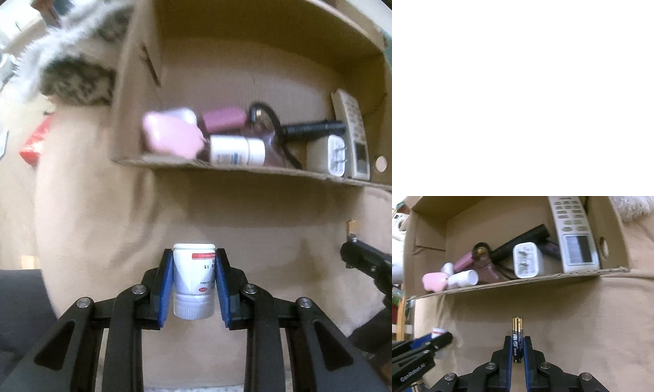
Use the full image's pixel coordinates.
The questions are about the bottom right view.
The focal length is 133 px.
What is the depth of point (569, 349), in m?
0.141
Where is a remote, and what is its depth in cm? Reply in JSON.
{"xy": [573, 229], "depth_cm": 13.0}
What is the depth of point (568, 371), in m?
0.136
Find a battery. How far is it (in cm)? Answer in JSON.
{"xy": [517, 338], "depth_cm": 11.7}
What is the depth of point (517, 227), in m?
0.178
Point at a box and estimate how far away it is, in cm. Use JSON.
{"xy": [428, 243], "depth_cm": 19.6}
